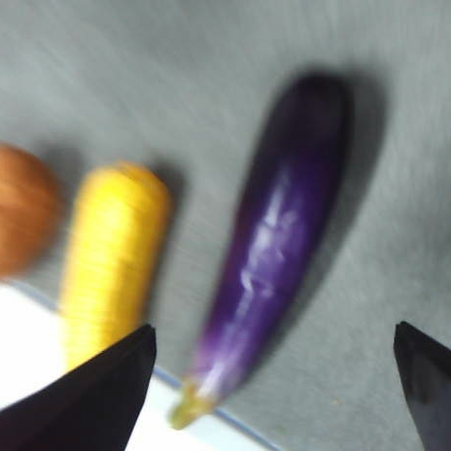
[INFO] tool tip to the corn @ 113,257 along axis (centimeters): 11.4
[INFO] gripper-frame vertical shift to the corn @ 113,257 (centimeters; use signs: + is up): -2.7
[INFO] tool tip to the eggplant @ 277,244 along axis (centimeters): 8.7
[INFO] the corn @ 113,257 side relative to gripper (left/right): left
